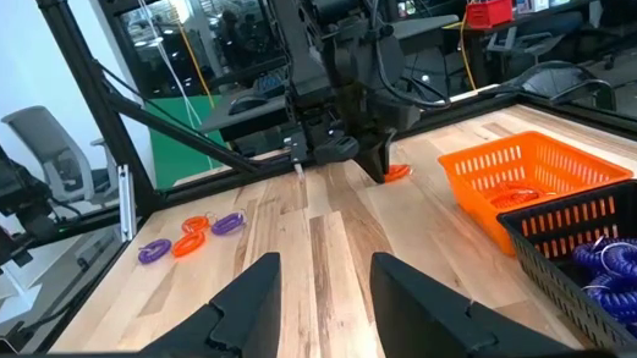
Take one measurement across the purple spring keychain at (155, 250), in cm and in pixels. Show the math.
True size: about 5.0 cm
Edges: (138, 259), (170, 243)
Size in pixels = sqrt((170 - 138)^2 + (259 - 243)^2) = 36 px
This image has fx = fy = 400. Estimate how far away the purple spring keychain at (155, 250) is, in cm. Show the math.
Depth = focal length * true size / size in pixels = 400 * 5.0 / 36 = 55.6 cm
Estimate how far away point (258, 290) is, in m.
0.081
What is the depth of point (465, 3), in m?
2.601
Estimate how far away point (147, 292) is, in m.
0.500
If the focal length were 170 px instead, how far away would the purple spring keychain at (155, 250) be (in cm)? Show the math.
Depth = focal length * true size / size in pixels = 170 * 5.0 / 36 = 23.6 cm
